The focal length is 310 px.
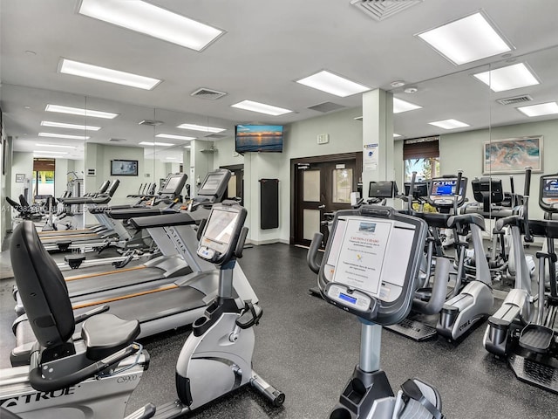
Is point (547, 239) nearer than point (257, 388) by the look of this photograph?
No

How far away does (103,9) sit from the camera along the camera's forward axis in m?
2.84

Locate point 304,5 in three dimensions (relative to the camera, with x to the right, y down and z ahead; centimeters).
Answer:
(23, -180, 274)

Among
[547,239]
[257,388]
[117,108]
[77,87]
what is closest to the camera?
[257,388]

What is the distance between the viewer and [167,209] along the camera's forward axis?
9.48 feet

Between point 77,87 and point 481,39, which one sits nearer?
point 481,39

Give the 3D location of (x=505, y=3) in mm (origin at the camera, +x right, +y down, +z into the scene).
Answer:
(1965, -1784, 2688)

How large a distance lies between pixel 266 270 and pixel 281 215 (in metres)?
2.80

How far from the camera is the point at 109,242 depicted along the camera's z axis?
5.50 meters

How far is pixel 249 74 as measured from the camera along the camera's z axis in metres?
4.34

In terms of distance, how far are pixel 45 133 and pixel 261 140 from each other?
4.32 meters

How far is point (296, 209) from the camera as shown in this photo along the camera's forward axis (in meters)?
7.57

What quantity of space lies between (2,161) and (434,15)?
6.60m

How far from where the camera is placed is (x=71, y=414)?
1.33 m

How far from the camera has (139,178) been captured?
6078 millimetres

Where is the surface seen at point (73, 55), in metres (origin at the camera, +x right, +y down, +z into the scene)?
(-2.46, -1.84, 3.70)

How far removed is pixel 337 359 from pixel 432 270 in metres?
2.27

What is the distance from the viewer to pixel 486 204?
4.32 m

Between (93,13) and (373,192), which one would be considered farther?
(373,192)

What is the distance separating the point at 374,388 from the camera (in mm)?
1188

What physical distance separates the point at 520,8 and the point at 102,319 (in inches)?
157

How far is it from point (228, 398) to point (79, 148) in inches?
220

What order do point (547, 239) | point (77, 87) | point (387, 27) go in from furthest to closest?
point (77, 87) > point (387, 27) > point (547, 239)
